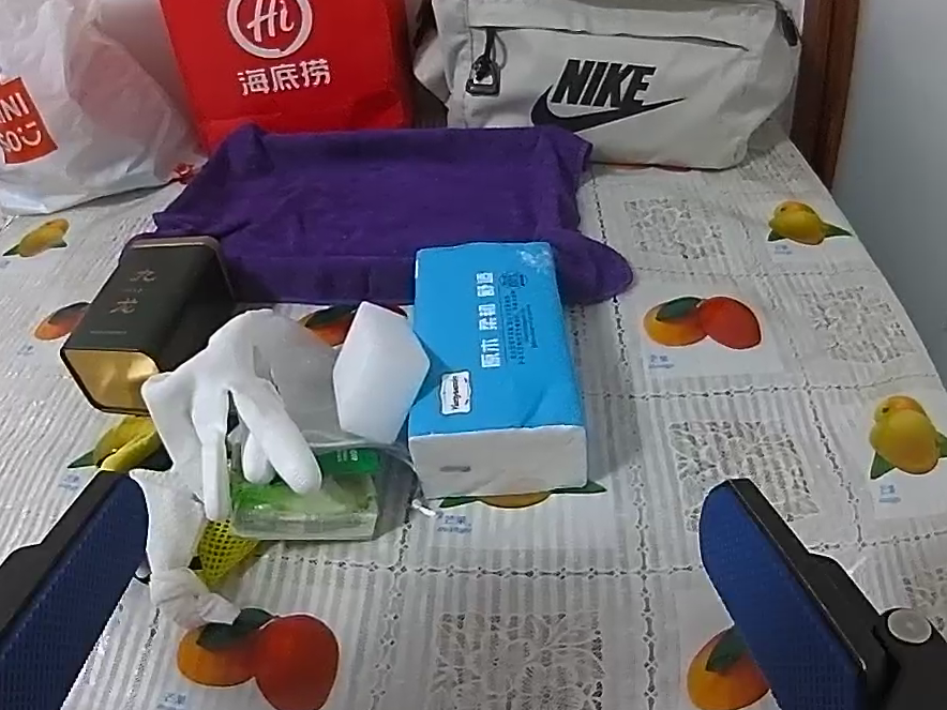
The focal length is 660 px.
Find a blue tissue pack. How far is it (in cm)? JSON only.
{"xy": [494, 362], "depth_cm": 33.7}
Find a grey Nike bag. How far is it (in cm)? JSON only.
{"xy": [607, 66], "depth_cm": 54.9}
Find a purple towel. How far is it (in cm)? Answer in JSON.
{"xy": [388, 207], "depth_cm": 57.2}
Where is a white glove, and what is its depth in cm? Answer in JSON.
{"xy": [239, 389], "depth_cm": 31.7}
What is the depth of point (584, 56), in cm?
55.1
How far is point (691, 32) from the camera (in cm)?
53.4
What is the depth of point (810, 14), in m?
0.633
